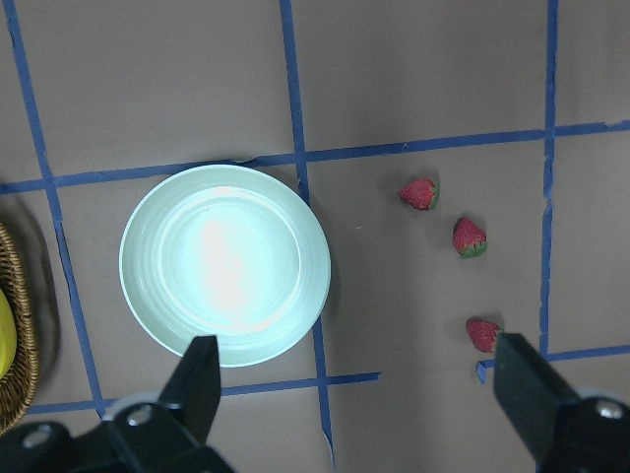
### With depth held fixed, what translation aligns the gripper with the strawberry at 420,192? Use a full sentence.
In the plane at right angles to the fingers, the tool must move to align with the strawberry at 420,192 by 7.1 cm to the right and 2.2 cm up.

### how much left or right till im lined up with the plate at 223,256
Use a full sentence.
Measured sideways from the fingers, the position of the plate at 223,256 is 11.5 cm to the left.

### In the direction the gripper is pointing, how far off is the plate at 223,256? Use a full sentence.
The axial distance from the jaws to the plate at 223,256 is 28.7 cm.

### What's the approach distance from the fingertips to the strawberry at 420,192? Use a full sentence.
The forward offset of the strawberry at 420,192 from the gripper's fingertips along the gripper's axis is 27.3 cm.

